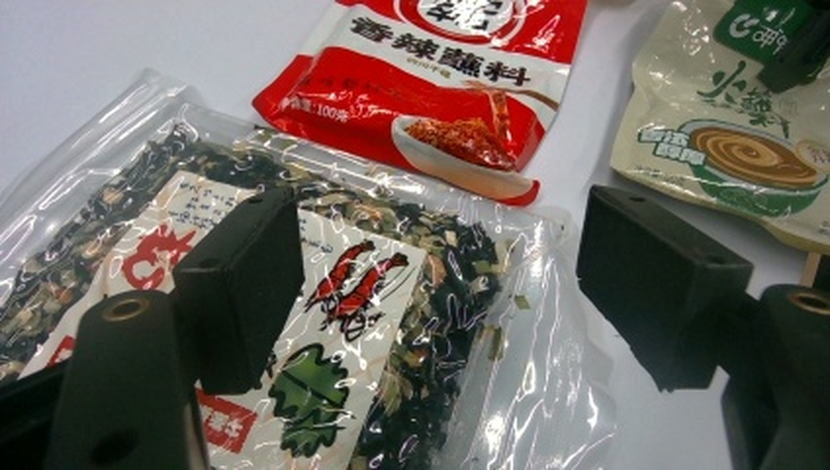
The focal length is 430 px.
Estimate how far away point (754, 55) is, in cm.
25.9
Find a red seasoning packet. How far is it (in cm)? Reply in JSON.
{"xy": [421, 83], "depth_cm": 23.1}
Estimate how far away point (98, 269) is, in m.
0.167
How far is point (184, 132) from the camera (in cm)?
20.8
